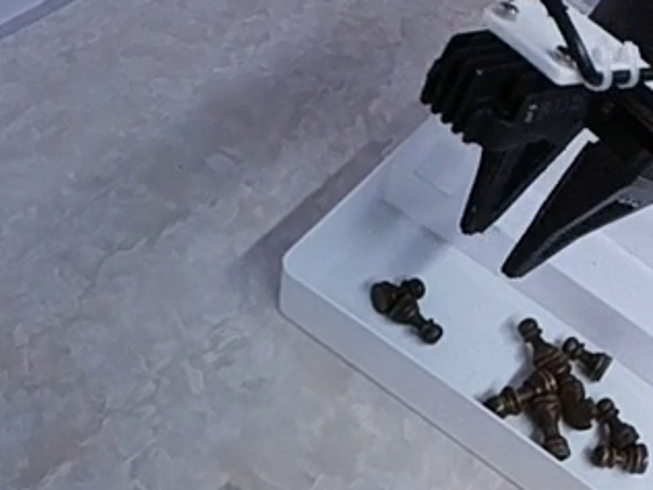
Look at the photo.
(1) need distance the spot at (385, 211) to the spot at (162, 197)
I need it in inches. Answer in JSON.
Solution: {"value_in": 5.0}
(2) How much more remote from the camera is the spot at (89, 69) than the spot at (131, 416) (inches)? Answer in JSON.
Solution: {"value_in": 5.8}
(3) Depth-wise, the spot at (102, 137) or the spot at (145, 457): which comes first? Answer in JSON.
Solution: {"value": "spot at (145, 457)"}
